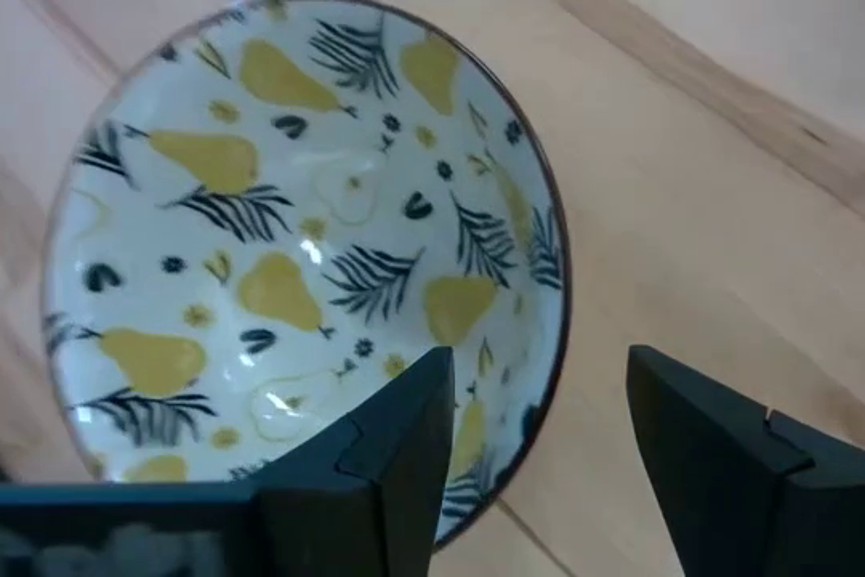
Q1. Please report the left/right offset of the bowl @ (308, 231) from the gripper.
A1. To line the gripper up with the bowl @ (308, 231), it needs to move 7 centimeters to the left.

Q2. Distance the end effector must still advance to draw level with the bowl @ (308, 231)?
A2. Moving straight along its axis, the tool tip reaches the level of the bowl @ (308, 231) after 5 centimeters.

